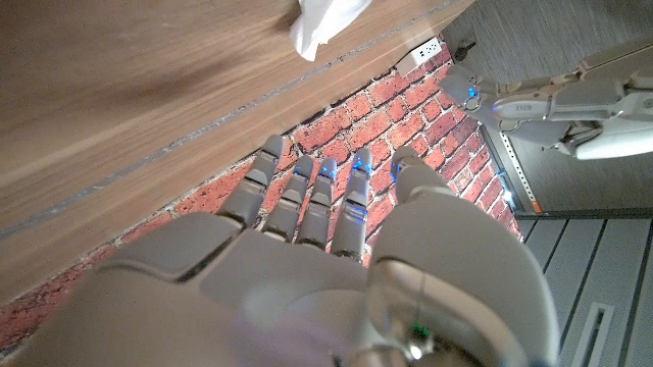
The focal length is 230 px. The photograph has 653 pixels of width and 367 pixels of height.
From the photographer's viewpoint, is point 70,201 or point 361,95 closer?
point 70,201

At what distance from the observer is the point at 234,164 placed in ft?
1.659

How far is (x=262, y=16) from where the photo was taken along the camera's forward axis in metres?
0.153

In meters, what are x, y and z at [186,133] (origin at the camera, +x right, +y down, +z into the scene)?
(-0.147, -0.055, 0.232)

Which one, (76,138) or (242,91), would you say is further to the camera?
(242,91)

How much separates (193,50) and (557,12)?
2.005 meters

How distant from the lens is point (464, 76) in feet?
0.589

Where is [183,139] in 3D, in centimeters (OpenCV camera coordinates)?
(-15.4, -5.1, 23.8)

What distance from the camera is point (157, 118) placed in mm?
180

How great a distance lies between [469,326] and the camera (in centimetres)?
4.4

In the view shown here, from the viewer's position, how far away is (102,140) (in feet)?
0.525

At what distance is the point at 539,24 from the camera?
138.0cm

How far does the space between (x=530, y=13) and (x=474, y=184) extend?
127.8 centimetres

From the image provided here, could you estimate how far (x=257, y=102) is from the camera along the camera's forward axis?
277 mm

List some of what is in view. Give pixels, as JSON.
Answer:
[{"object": "tissue", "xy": [321, 23]}]

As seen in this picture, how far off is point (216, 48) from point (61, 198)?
0.183m

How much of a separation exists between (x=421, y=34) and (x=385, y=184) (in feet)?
1.200

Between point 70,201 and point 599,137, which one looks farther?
point 70,201
